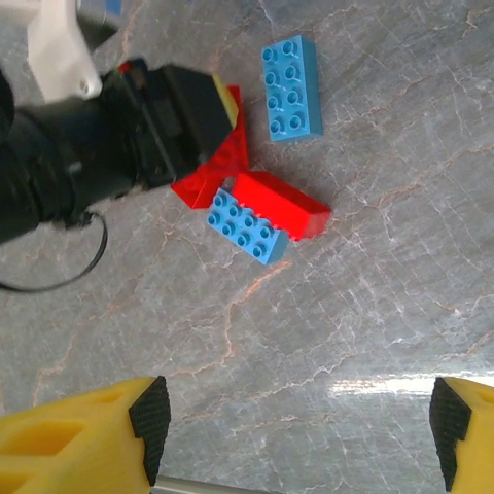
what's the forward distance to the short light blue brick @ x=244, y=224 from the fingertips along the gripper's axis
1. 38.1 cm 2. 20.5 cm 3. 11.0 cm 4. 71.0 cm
2
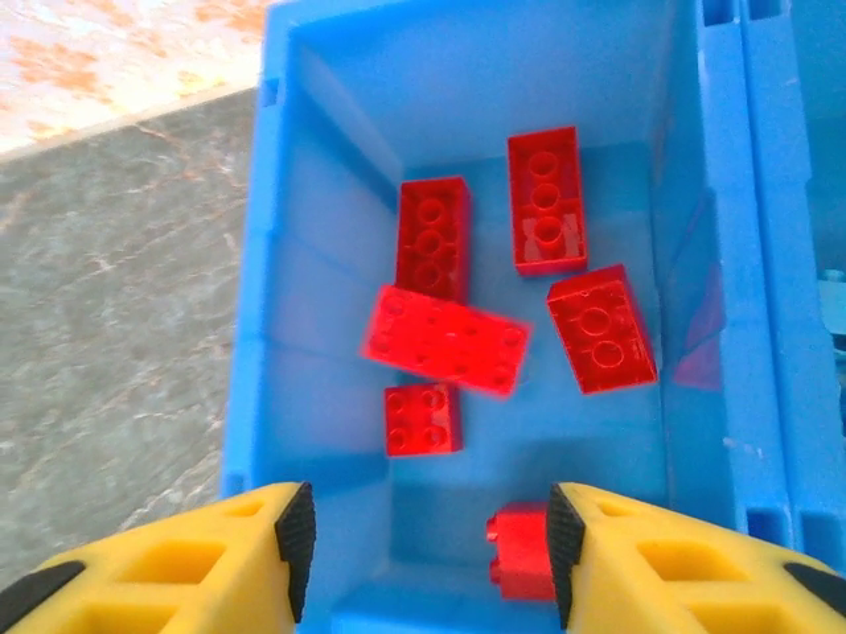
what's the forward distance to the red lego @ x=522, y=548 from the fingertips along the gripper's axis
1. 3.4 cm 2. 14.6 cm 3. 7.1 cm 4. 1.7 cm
3
